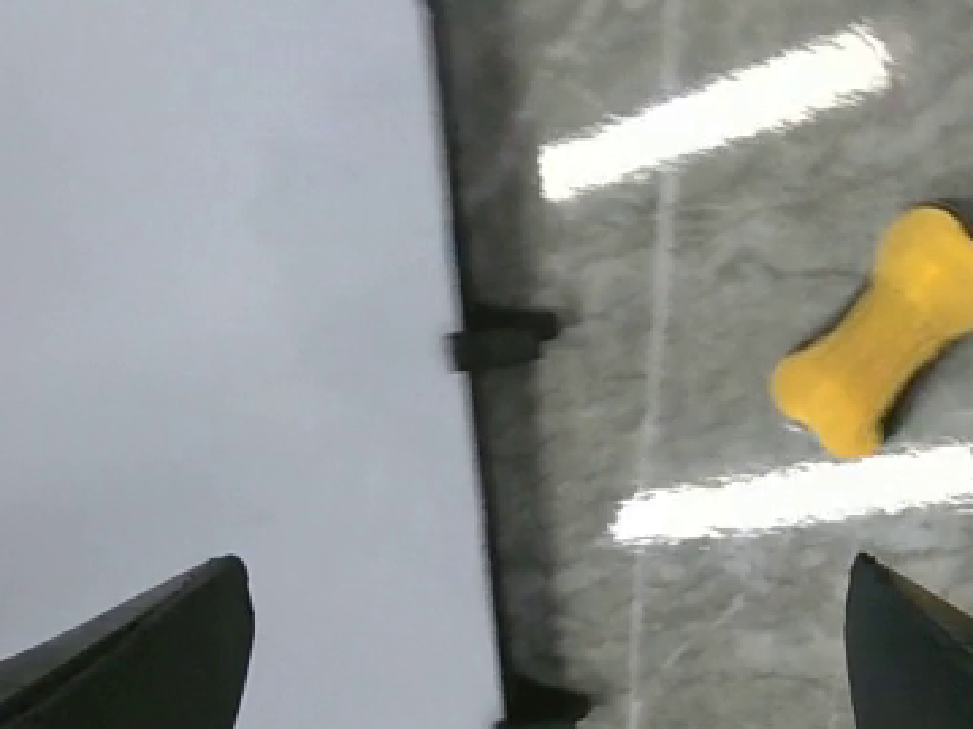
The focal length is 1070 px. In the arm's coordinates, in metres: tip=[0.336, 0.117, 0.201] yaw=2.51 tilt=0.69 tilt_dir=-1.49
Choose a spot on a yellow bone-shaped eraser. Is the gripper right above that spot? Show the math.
Yellow bone-shaped eraser: pixel (941, 283)
Where the gripper would land: (878, 313)
Gap right in the picture ≈ 0.016 m
Gap up in the picture ≈ 0.010 m
Picture right, in the arm's axes = (cos(yaw), sin(yaw)) = (cos(2.51), sin(2.51)) = (-0.807, 0.590)
Picture up, in the arm's axes = (-sin(yaw), cos(yaw)) = (-0.590, -0.807)
Move = gap right × picture right + gap up × picture up = 0.016 × (-0.807, 0.590) + 0.010 × (-0.590, -0.807) = (-0.019, 0.001) m
Goal = tip + move = (0.336, 0.117) + (-0.019, 0.001) = (0.317, 0.118) m
Length of the move = √((-0.019)² + 0.001²) = 0.019 m
Lined up (within 0.02 m)? 0.019 < 0.02, so yes
